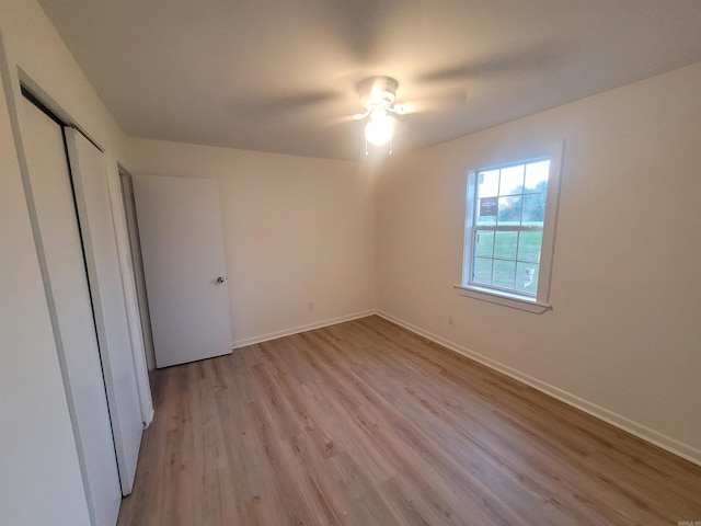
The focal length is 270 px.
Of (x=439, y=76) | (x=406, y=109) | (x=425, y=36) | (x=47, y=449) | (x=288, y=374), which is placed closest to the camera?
(x=47, y=449)

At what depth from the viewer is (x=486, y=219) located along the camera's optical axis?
276 centimetres

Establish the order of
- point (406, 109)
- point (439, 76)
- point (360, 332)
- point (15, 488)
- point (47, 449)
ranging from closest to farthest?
point (15, 488) → point (47, 449) → point (439, 76) → point (406, 109) → point (360, 332)

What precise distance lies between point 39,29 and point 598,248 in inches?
126

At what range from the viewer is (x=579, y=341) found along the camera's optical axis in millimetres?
2094

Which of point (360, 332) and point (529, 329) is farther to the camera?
point (360, 332)

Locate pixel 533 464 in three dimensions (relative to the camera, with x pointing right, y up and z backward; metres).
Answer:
(1.13, -1.23, -1.65)

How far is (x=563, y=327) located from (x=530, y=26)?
2065 millimetres

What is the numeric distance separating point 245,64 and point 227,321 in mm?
2547

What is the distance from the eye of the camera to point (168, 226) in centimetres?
272

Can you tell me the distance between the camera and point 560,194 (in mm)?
2109

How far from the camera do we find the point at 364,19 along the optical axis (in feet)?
3.79

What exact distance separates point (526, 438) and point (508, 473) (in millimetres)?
364

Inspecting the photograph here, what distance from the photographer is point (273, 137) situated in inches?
106

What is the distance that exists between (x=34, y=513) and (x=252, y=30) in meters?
1.79

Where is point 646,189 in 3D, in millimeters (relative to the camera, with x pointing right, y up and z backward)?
(1906, 476, -1734)

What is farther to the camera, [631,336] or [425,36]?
[631,336]

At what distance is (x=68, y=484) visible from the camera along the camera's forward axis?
2.90 feet

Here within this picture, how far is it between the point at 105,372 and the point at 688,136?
3.50m

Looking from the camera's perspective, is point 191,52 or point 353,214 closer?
point 191,52

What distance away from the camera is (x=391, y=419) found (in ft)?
6.78

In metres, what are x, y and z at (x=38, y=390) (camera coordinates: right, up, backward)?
(-0.89, -0.37, -0.77)

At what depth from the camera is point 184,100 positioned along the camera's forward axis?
6.09 feet
